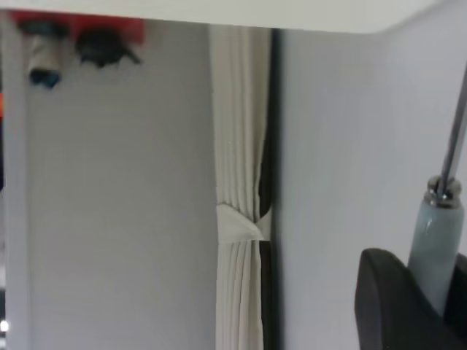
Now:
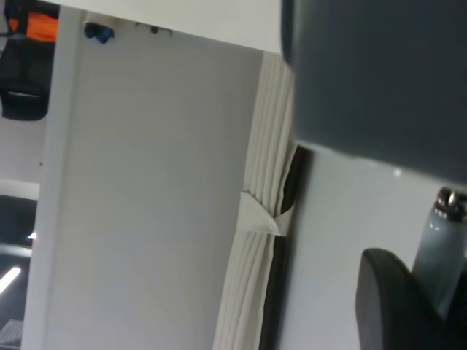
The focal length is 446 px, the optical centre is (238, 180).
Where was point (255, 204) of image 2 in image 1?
[232, 214]
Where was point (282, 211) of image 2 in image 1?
[261, 215]
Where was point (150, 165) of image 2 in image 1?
[119, 200]
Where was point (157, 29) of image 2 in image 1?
[104, 63]
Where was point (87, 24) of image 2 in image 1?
[31, 72]
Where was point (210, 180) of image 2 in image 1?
[183, 204]
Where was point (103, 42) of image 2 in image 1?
[51, 87]
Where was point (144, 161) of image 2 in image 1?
[112, 198]
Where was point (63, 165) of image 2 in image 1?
[27, 219]
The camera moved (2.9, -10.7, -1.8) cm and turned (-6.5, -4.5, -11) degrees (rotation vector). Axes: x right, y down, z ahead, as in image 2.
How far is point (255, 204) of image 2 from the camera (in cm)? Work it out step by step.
Match in image 1: (232, 214)
Lens distortion: small
Corrected for the turn = (232, 214) rotated by (6.5, 4.5, 11) degrees = (265, 165)
Parallax in y = 165 - 204 = -39 px
Pixels from centre = 165 - 180 = -15 px
Depth = (focal length * move down - pixels from centre * move ahead) / parallax = (446 * (-10.7) - (-15) * (-1.8)) / (-39) = (-4772.2 - 27) / (-39) = -4799.2 / (-39) = 123.1 cm
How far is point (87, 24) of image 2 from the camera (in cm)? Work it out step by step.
Match in image 1: (31, 72)
Lens distortion: small
Corrected for the turn = (31, 72) rotated by (6.5, 4.5, 11) degrees = (94, -14)
Parallax in y = -14 - 24 = -38 px
Pixels from centre = -14 - 180 = -194 px
Depth = (focal length * move down - pixels from centre * move ahead) / parallax = (446 * (-10.7) - (-194) * (-1.8)) / (-38) = (-4772.2 - 349.2) / (-38) = -5121.4 / (-38) = 134.8 cm
